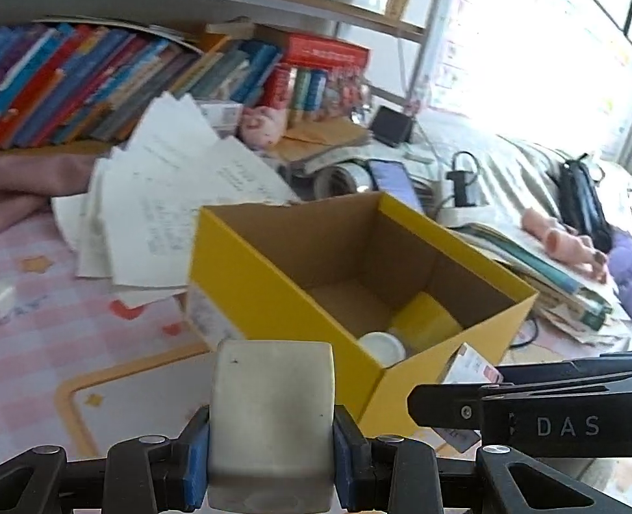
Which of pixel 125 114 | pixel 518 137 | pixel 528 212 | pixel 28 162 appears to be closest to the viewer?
pixel 28 162

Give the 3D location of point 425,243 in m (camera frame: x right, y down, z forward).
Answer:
(0.118, -0.016, 0.514)

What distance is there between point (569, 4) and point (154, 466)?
2302mm

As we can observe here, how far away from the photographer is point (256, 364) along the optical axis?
0.131 meters

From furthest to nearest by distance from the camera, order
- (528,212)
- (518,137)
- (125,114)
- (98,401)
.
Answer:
(518,137)
(528,212)
(125,114)
(98,401)

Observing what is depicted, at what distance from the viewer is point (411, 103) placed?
97.9cm

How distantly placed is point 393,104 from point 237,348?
975 millimetres

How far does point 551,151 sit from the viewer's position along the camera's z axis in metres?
1.863

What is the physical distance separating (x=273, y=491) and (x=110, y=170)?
0.563 m

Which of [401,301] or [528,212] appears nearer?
[401,301]

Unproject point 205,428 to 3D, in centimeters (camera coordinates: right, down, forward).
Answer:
(-2.8, 4.3, 11.5)

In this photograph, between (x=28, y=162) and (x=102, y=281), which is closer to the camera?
(x=102, y=281)

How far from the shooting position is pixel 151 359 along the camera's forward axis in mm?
388

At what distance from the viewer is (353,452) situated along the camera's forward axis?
10.1 centimetres

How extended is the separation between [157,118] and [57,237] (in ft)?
0.789

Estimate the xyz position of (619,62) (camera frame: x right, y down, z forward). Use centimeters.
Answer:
(179.8, -117.7, 229.6)

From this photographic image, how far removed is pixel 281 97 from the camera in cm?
87.6

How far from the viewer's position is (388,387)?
28.5 centimetres

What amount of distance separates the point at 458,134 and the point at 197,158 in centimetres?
98.5

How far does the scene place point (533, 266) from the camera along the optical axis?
675mm

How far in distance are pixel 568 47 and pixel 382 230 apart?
192.9 centimetres

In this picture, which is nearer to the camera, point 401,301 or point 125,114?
point 401,301

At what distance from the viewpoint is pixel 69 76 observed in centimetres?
62.0
